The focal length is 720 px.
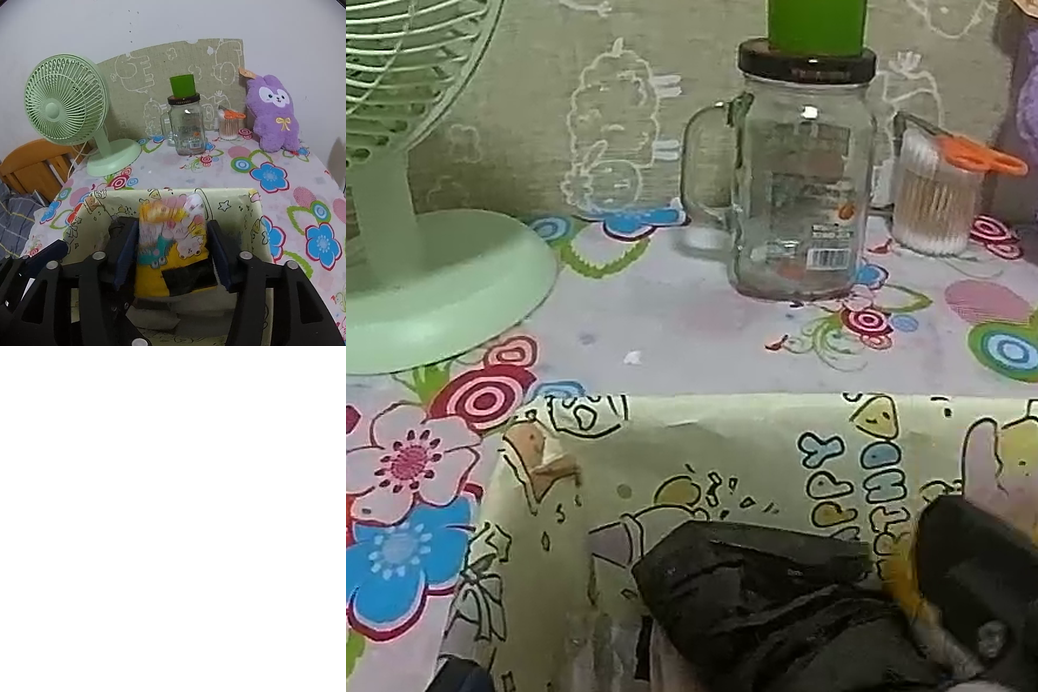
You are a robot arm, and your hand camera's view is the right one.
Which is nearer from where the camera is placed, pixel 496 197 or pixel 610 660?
pixel 610 660

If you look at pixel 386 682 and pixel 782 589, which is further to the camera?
pixel 386 682

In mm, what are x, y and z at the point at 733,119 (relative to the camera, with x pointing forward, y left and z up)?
(372, -21, 121)

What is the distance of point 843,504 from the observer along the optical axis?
0.598ft

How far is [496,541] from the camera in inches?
5.55

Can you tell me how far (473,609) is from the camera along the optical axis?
4.91 inches

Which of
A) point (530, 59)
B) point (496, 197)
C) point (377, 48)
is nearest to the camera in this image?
point (377, 48)

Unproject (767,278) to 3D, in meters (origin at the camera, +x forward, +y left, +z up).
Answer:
(0.399, -0.041, 0.037)

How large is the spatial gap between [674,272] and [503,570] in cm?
31.1

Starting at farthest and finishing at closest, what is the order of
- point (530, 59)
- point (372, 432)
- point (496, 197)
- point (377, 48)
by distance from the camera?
point (496, 197) > point (530, 59) > point (372, 432) > point (377, 48)

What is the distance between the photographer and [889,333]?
37.9 centimetres

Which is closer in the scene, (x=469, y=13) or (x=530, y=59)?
(x=469, y=13)

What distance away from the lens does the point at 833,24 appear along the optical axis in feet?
1.091

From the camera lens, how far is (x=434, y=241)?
1.414 ft

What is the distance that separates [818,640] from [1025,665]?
0.060 m

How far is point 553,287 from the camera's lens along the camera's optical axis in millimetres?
424

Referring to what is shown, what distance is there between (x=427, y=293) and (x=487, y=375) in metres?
0.070

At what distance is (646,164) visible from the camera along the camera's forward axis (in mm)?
506

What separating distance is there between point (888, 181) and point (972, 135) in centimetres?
8.7

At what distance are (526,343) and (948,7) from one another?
14.26 inches

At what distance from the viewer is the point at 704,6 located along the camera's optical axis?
446mm

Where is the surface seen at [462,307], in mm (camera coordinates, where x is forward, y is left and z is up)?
(380, 124, 23)

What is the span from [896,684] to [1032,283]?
389 mm
